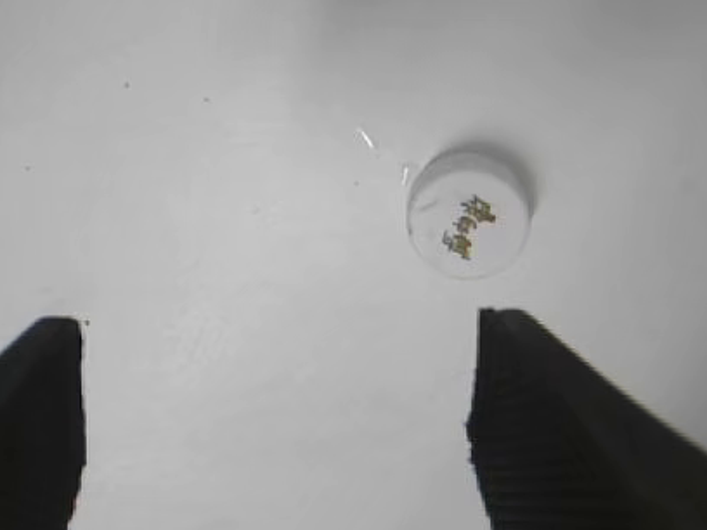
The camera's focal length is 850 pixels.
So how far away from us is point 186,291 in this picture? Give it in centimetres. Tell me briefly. Close to 23.6 centimetres.
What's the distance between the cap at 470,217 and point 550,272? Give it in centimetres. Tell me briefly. Estimated: 2.9 centimetres.
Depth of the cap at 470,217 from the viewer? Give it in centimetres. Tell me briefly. About 20.5 centimetres.
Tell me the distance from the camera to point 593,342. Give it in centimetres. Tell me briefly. Depth: 22.5 centimetres.
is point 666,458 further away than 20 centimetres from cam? no
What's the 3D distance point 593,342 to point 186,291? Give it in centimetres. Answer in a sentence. My estimate is 10.9 centimetres.
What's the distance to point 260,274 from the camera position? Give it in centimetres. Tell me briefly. Maybe 23.1 centimetres.
